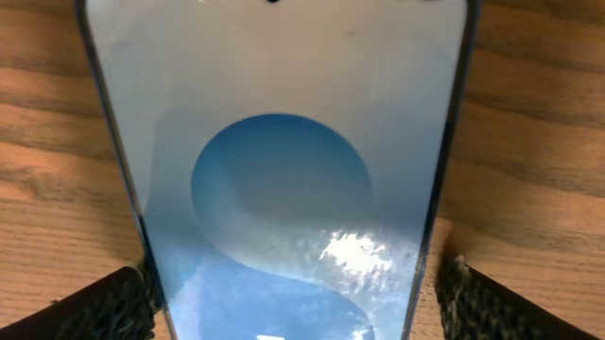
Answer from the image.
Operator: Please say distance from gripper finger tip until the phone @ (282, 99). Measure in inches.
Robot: 2.2in
